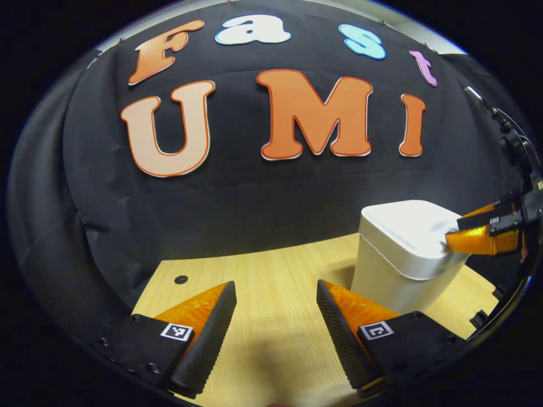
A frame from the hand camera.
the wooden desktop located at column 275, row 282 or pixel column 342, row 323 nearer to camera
pixel column 342, row 323
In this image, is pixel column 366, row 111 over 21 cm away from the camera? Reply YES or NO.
YES
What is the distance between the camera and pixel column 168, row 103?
approx. 34 cm
